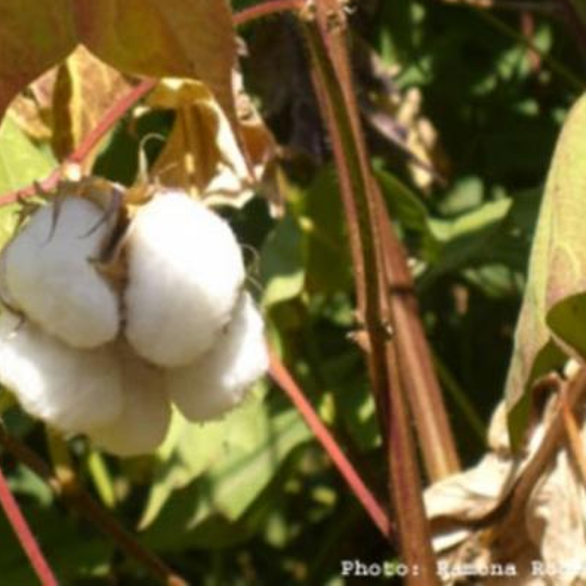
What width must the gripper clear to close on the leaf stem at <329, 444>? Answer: Looks like 0.3 cm.
